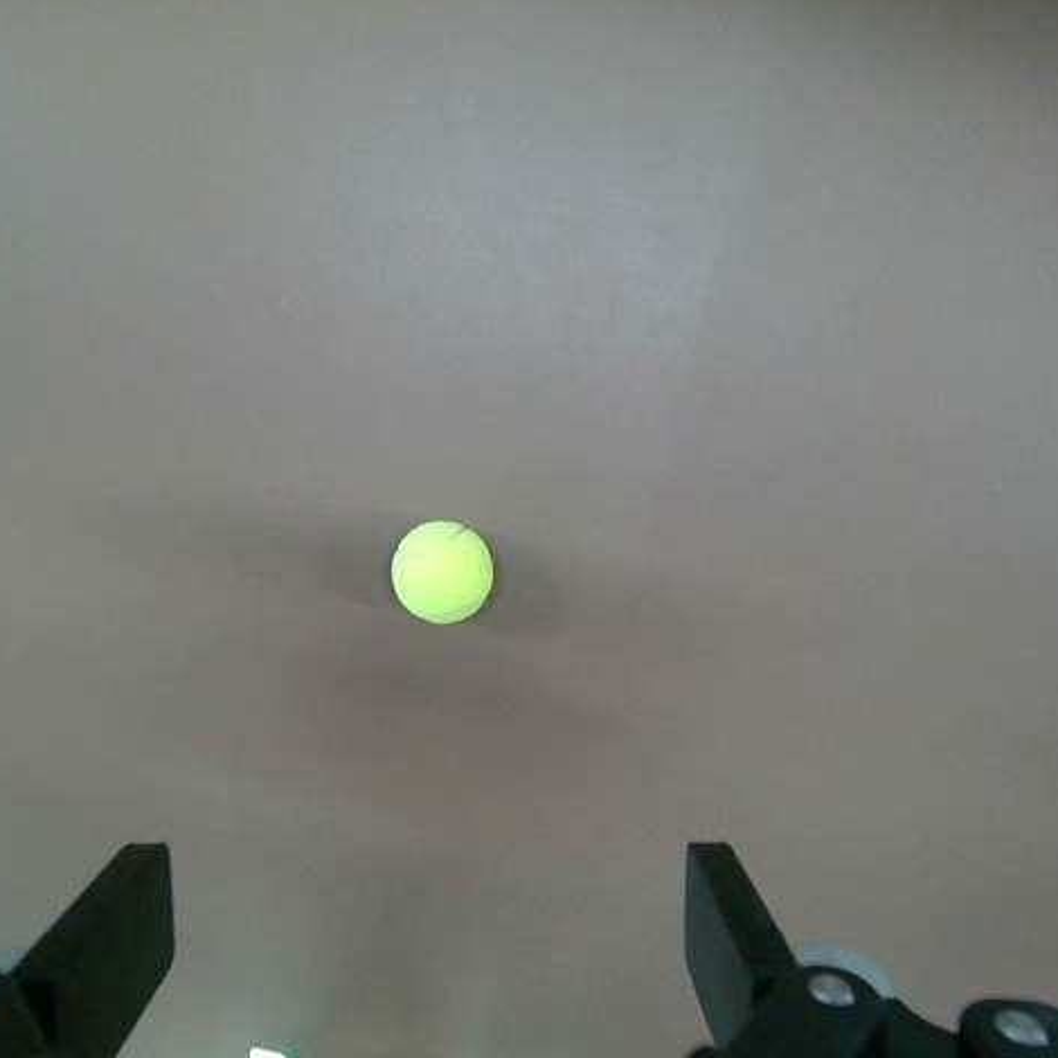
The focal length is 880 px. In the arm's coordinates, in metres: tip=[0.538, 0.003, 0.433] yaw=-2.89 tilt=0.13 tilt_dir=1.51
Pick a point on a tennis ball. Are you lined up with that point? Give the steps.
Tennis ball: pixel (442, 568)
Spot straight below the gripper: (496, 487)
Gap right in the picture ≈ -0.034 m
Gap up in the picture ≈ -0.042 m
Picture right, in the arm's axes = (cos(yaw), sin(yaw)) = (cos(-2.89), sin(-2.89)) = (-0.969, -0.249)
Picture up, in the arm's axes = (-sin(yaw), cos(yaw)) = (0.249, -0.969)
Move = gap right × picture right + gap up × picture up = -0.034 × (-0.969, -0.249) + (-0.042) × (0.249, -0.969) = (0.022, 0.049) m
New position = tip + move = (0.538, 0.003) + (0.022, 0.049) = (0.560, 0.052) m
Distance to move = √(0.022² + 0.049²) = 0.054 m
Lined up (within 0.02 m)? 0.054 ≥ 0.02, so no
